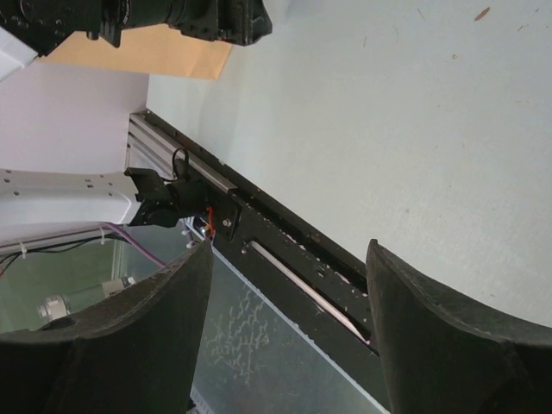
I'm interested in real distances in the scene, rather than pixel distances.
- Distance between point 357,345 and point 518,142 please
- 30.5 cm
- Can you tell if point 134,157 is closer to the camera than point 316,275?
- No
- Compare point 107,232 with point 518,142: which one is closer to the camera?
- Point 518,142 is in front.
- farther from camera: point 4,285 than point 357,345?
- Yes
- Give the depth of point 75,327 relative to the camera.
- Around 7.0 cm.
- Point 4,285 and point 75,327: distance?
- The distance is about 92.9 cm.
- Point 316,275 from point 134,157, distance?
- That's roughly 54.7 cm.
